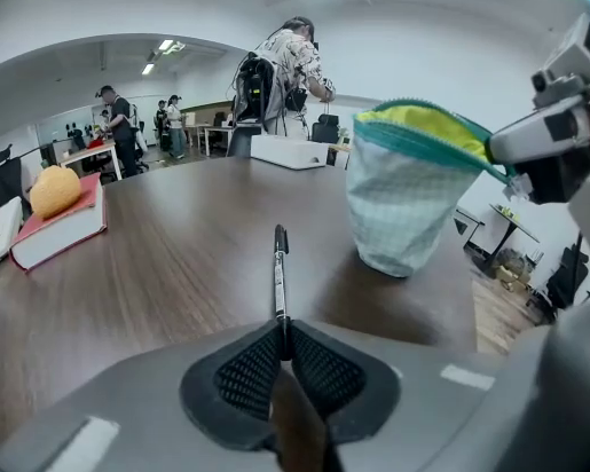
Which is at a greater distance from the camera, point [181, 185] or point [142, 311]?
Answer:
point [181, 185]
Can you tell how far point [209, 92] is from the camera? A rough figure will do.
Answer:
351 centimetres
Estimate depth: point [425, 268]. A rough figure will do.
Answer:
22 centimetres
Tell me the distance from the camera to point [204, 313]. A rough figure will do.
Answer:
13 centimetres
